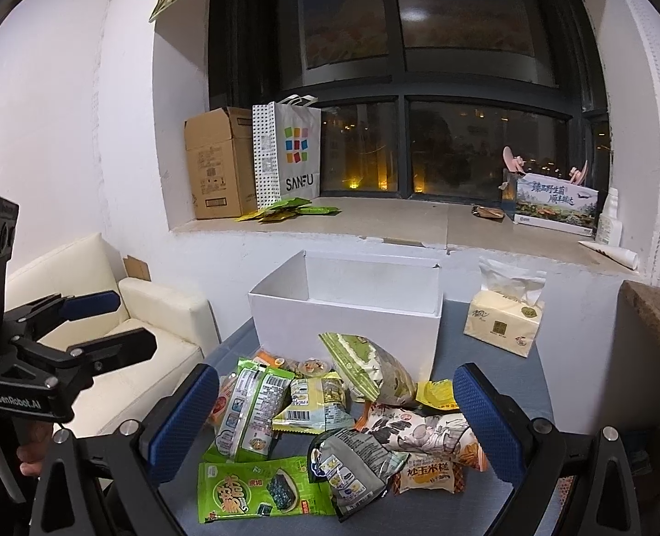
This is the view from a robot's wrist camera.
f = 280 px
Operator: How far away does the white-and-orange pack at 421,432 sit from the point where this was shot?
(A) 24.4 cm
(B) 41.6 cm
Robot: (A) 24.4 cm
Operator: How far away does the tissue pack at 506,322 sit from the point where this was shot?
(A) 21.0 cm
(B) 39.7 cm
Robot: (B) 39.7 cm
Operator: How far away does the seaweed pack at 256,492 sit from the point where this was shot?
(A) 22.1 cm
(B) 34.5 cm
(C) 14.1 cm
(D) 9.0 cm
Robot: (A) 22.1 cm
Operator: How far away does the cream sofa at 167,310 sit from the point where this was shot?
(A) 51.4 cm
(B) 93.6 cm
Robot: (B) 93.6 cm
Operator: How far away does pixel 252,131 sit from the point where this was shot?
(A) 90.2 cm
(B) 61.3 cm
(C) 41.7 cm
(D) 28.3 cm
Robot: (A) 90.2 cm
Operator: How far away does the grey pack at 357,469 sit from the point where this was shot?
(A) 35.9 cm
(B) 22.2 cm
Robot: (B) 22.2 cm
